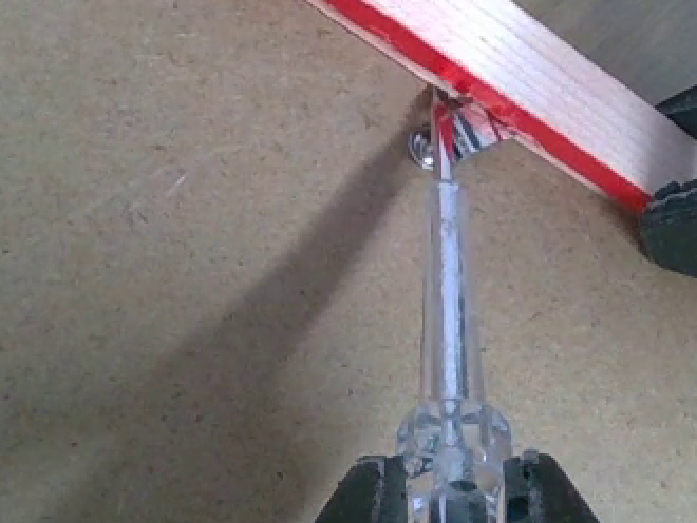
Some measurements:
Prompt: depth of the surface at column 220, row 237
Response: That's 11.6 centimeters.

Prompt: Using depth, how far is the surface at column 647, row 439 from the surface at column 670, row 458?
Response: Approximately 0.7 centimeters.

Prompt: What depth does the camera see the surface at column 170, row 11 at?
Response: It's 11.7 centimeters away.

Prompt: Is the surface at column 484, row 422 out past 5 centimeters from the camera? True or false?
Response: True.

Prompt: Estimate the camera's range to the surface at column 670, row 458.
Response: Maybe 14.4 centimeters.

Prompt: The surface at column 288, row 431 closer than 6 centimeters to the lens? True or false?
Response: False.

